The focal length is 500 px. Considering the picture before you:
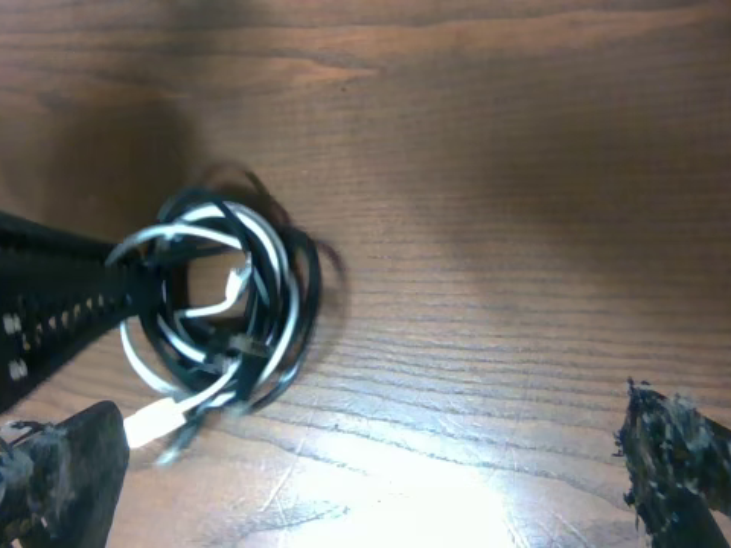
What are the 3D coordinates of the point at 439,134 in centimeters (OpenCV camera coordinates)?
(3.2, -6.0, 21.1)

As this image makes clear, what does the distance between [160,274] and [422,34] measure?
16.3cm

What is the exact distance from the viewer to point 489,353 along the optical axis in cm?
19.9

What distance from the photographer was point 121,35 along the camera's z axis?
269 mm

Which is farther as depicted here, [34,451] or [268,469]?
[268,469]

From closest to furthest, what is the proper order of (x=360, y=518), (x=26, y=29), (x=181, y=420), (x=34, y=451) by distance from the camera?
(x=34, y=451) → (x=360, y=518) → (x=181, y=420) → (x=26, y=29)

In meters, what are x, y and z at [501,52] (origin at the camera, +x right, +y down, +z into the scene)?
(0.057, -0.092, 0.205)

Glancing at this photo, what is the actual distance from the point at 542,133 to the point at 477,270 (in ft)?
0.199

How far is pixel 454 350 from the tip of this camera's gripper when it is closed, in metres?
0.115

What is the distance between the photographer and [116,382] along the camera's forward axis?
0.256 m

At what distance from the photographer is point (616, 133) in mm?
189

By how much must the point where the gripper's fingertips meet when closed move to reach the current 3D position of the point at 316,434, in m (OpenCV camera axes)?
(-0.021, 0.037, 0.125)

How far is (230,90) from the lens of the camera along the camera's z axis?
0.804 ft

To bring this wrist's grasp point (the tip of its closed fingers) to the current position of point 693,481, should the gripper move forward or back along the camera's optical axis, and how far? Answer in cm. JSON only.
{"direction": "back", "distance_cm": 2.0}

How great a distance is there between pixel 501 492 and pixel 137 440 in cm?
17.4

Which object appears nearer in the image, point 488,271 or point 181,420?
point 488,271

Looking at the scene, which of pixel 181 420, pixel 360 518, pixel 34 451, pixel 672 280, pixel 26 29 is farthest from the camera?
pixel 26 29

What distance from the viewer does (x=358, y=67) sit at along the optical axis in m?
0.225

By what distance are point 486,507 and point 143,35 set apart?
0.940 ft

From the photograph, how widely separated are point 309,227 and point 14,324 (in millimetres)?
119

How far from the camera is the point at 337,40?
22.9 cm

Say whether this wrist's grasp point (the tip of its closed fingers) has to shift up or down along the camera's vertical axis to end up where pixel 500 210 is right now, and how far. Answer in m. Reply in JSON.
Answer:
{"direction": "up", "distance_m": 0.060}

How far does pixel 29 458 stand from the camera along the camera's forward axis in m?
0.071

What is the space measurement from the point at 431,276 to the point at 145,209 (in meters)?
0.155

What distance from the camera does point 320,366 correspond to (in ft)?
0.726

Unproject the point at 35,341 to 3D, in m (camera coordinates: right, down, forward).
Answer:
(-0.120, 0.025, 0.178)

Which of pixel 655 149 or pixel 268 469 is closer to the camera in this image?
pixel 655 149
